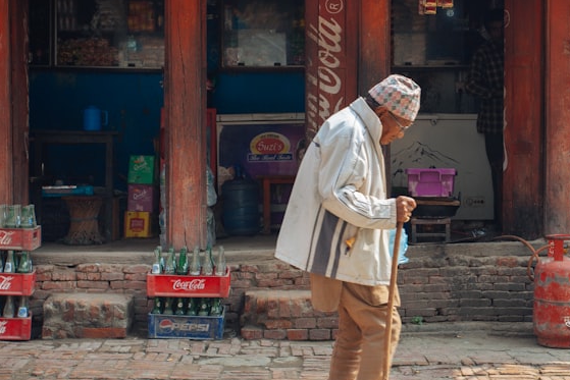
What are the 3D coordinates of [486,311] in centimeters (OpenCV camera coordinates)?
(176, 106, 924)

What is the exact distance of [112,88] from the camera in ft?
40.4

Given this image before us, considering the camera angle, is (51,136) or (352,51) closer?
(352,51)

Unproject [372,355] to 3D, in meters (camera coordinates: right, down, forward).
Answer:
(0.49, 0.91, 5.90)

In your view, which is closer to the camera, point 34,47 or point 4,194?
point 4,194

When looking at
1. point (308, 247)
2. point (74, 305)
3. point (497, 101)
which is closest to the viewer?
point (308, 247)

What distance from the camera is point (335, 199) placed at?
5.62 meters

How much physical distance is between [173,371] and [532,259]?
10.3 ft

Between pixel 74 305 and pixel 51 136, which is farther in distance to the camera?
pixel 51 136

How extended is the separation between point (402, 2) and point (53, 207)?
438 centimetres

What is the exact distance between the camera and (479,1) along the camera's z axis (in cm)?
1173

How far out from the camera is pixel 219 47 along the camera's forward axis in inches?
467

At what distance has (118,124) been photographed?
486 inches

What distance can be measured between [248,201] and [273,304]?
2.49 meters

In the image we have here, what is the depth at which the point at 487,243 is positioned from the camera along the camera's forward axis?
9.32 m

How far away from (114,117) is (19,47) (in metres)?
2.77

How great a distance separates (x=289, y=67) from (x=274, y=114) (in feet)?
1.86

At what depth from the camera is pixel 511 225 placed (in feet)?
32.5

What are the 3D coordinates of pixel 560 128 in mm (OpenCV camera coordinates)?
(2389, -531, 9156)

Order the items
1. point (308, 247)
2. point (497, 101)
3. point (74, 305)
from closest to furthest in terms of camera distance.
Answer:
point (308, 247), point (74, 305), point (497, 101)

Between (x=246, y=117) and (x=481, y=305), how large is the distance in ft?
12.3

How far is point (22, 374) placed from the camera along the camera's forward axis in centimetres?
780

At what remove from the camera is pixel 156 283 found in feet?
29.1
